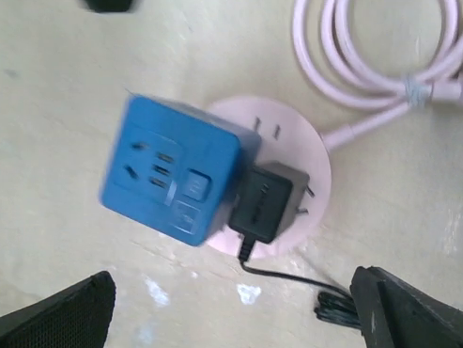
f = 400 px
What's the distance from the claw tips to the black plug adapter at x=267, y=200? Report lengths in centimeters.
=> 5.8 cm
How much does the wrist need to advance for the fingertips to be even with the blue cube socket at x=172, y=172? Report lengths in centimeters.
=> 6.1 cm
How far is the blue cube socket at x=172, y=172 displaced sideways from the gripper fingers? Report lengths in centimeters.
=> 3.5 cm left
